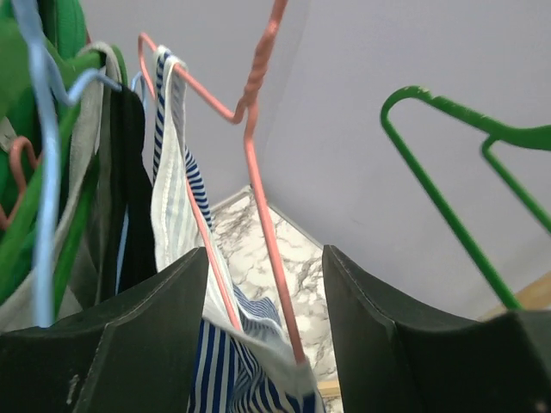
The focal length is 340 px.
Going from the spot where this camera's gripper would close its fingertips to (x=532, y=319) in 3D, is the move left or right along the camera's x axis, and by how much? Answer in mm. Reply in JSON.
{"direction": "right", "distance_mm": 31}

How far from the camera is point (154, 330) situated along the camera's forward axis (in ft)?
0.286

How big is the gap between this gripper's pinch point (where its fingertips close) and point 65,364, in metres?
0.100

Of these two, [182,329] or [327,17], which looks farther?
[327,17]

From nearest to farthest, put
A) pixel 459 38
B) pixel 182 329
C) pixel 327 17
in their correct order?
pixel 182 329
pixel 459 38
pixel 327 17

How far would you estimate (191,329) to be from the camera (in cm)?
12.1

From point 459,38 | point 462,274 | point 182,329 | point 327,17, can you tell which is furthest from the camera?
point 462,274

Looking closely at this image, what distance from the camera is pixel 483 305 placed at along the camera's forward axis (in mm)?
605

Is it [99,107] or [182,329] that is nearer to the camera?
[182,329]

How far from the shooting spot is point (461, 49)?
1.519 ft

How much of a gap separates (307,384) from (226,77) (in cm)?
49.5

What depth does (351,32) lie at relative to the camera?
1.786ft

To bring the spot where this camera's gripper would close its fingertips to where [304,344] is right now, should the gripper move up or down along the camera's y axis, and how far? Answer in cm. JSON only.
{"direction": "down", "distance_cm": 20.8}

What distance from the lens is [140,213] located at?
0.230 metres

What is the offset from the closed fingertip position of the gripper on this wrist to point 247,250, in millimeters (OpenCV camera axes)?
(-54, 62, 527)

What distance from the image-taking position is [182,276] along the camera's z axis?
0.366 feet

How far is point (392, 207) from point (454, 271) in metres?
0.160

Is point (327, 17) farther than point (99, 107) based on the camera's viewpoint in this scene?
Yes

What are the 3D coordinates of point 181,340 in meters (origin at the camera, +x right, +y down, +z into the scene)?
(-0.032, 0.042, 0.109)

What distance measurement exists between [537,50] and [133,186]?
0.498 m

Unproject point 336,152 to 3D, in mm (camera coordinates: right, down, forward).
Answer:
(115, -115, 666)

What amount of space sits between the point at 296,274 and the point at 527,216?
39.4cm

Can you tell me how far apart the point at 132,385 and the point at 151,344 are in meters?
0.012

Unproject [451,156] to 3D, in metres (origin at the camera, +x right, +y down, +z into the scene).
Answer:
(0.276, -0.087, 0.531)

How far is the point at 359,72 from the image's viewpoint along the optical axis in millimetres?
568

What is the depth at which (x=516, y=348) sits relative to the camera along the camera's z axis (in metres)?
0.032

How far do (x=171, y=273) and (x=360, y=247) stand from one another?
2.171 feet
